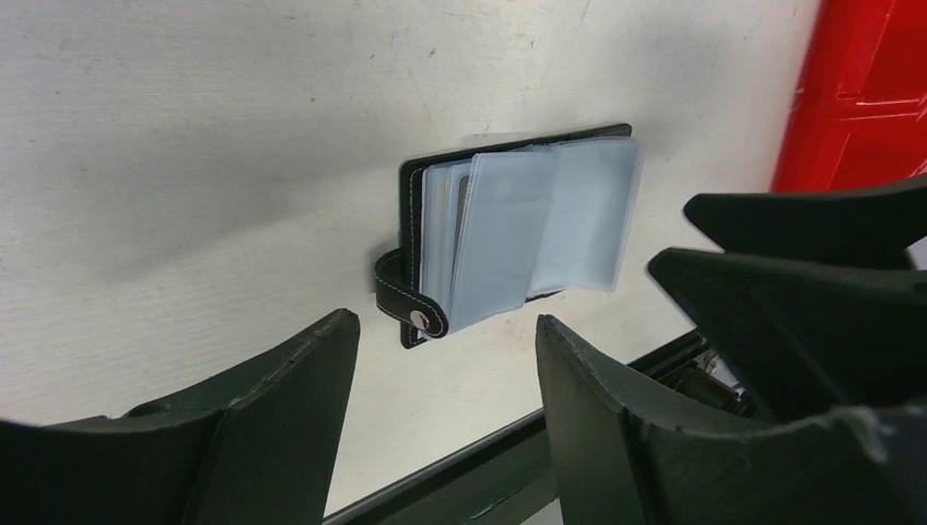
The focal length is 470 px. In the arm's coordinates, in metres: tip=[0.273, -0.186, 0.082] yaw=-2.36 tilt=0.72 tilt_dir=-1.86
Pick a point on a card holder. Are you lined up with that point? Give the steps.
Card holder: pixel (403, 303)
Going straight down, the gripper lands at: (341, 231)
Error right in the image ≈ 0.012 m
Error up in the image ≈ -0.028 m
Image right, in the arm's axes = (cos(yaw), sin(yaw)) = (cos(-2.36), sin(-2.36)) = (-0.710, -0.704)
Image up, in the arm's axes = (-sin(yaw), cos(yaw)) = (0.704, -0.710)
Move = error right × image right + error up × image up = 0.012 × (-0.710, -0.704) + (-0.028) × (0.704, -0.710) = (-0.028, 0.011) m
Goal = tip + move = (0.273, -0.186) + (-0.028, 0.011) = (0.245, -0.175) m
Distance to move = √((-0.028)² + 0.011²) = 0.030 m
Lined up (within 0.02 m)? 0.030 ≥ 0.02, so no
